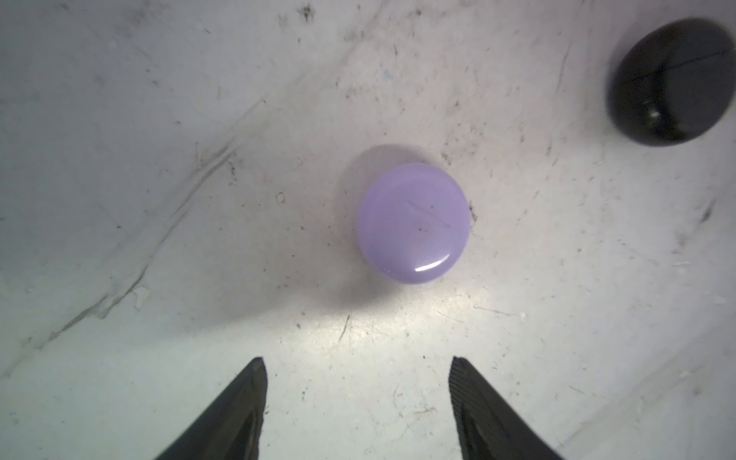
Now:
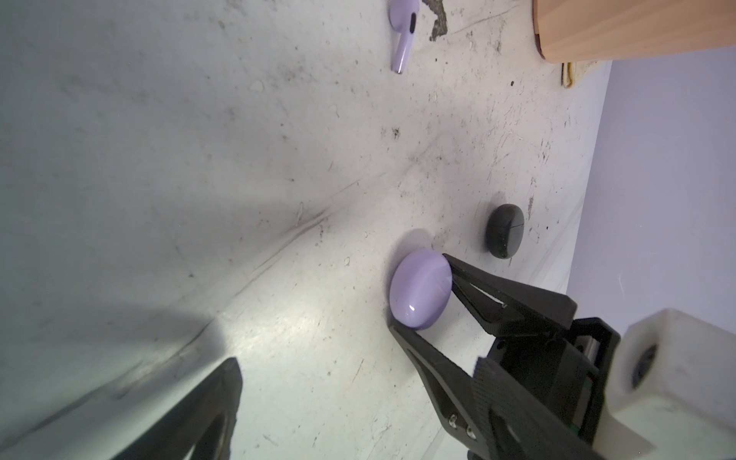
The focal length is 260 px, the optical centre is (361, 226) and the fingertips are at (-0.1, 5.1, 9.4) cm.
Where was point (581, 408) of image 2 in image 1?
out of view
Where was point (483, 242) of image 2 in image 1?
[607, 124]
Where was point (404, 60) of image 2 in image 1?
out of view
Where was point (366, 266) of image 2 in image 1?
[314, 200]
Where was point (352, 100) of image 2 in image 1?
[221, 4]
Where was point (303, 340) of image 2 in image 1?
[251, 287]
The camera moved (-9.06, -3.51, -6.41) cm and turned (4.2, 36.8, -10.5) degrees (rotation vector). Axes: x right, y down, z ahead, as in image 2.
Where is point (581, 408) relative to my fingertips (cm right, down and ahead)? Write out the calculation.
Match in image 1: out of view, so can't triangulate
Depth ≈ 12.9 cm
Right of the camera ≈ 11.0 cm
Down from the camera ≈ 8.5 cm
From the fingertips = (right, down, depth) - fingertips = (11.0, 8.5, 12.9) - (-0.1, 5.1, 9.4) = (11.1, 3.4, 3.5) cm
Would the fingertips close on that exact spot? no
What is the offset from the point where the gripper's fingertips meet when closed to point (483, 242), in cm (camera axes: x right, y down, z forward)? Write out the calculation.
Match in image 1: (607, 124)
Lens distortion: small
Corrected for the turn = (607, 124) rotated by (-4.2, -36.8, 10.5) degrees = (398, 191)
Parallax in x = 398 - 483 = -85 px
Pixels from centre = 398 - 361 = 37 px
Depth = (focal length * move right - pixels from centre * move ahead) / parallax = (260 * (-9.06) - 37 * (-6.41)) / (-85) = (-2355.6 - (-237.17)) / (-85) = -2118.43 / (-85) = 24.9 cm
Right of the camera = (x - centre x) * depth / focal length = (483 - 361) * 24.9 / 260 = 11.7 cm
Down from the camera = (y - centre y) * depth / focal length = (242 - 226) * 24.9 / 260 = 1.5 cm
From the fingertips = (right, down, depth) - fingertips = (11.7, 1.5, 24.9) - (-0.1, 5.1, 9.4) = (11.8, -3.6, 15.5) cm
Would the fingertips close on that exact spot? no
